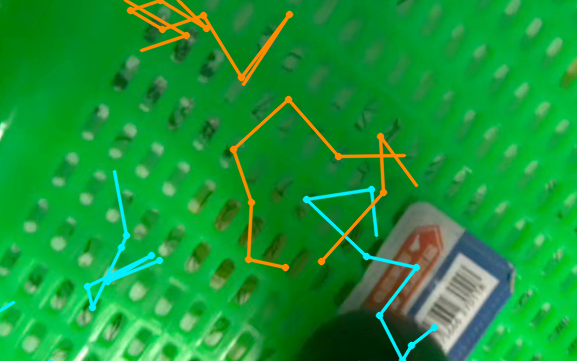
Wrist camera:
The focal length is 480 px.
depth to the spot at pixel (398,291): 11.6 cm.
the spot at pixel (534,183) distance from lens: 11.3 cm.
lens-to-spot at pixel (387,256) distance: 11.5 cm.
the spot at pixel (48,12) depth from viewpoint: 9.9 cm.
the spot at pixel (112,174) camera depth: 10.9 cm.
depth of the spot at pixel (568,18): 10.4 cm.
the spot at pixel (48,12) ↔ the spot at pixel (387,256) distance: 8.7 cm.
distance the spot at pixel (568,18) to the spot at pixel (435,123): 3.7 cm.
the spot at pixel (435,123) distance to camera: 10.9 cm.
